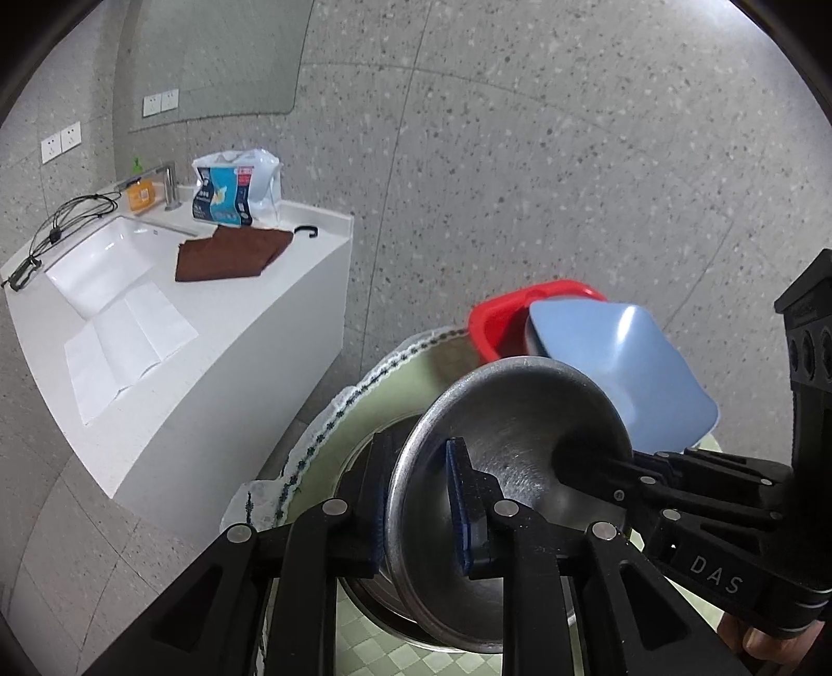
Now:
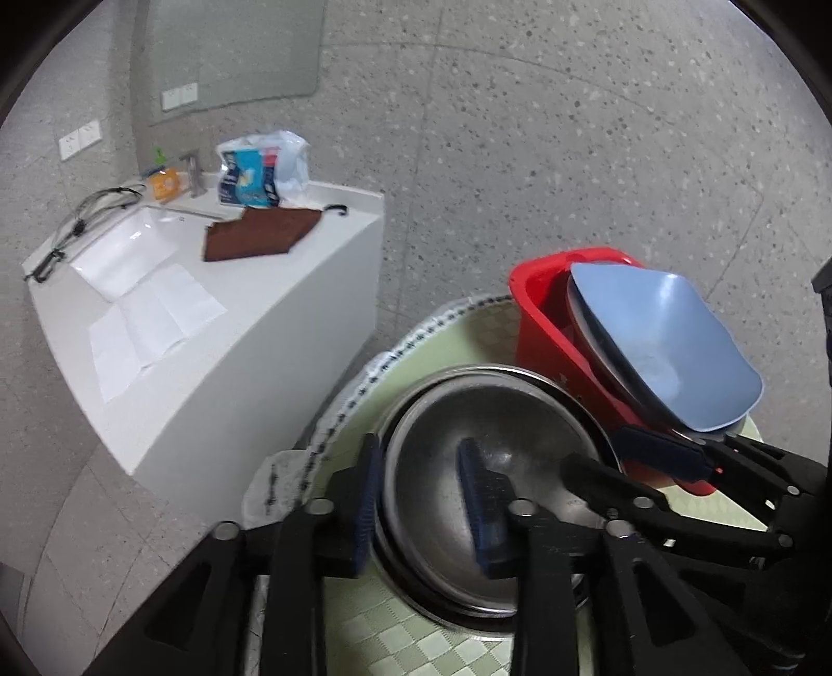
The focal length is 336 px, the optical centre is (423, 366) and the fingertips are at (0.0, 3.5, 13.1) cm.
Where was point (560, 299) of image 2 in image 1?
[517, 339]
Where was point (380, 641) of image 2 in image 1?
[355, 653]
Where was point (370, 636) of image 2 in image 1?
[347, 649]
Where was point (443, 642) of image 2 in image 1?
[412, 653]
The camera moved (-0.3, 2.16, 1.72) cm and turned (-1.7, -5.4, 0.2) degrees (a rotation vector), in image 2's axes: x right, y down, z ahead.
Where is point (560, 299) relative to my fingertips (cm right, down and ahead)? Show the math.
In image 1: (517, 339)
Lens distortion: too large to triangulate
Depth by eye ≈ 29.8 cm
Right of the camera ≈ 13.0 cm
Down from the camera ≈ -6.3 cm
From the fingertips = (right, down, depth) - fingertips = (13.0, -6.3, 29.8) - (0.0, 3.5, 13.1) = (13.0, -9.8, 16.7) cm
Between the fingers? no
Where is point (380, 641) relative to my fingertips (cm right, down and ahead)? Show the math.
In image 1: (355, 653)
Lens distortion: too large to triangulate
Depth by eye ≈ 15.3 cm
Right of the camera ≈ -2.7 cm
Down from the camera ≈ 16.9 cm
From the fingertips = (right, down, depth) - fingertips = (-2.7, 16.9, 15.3) - (0.0, 3.5, 13.1) = (-2.7, 13.4, 2.2) cm
Between the fingers? no
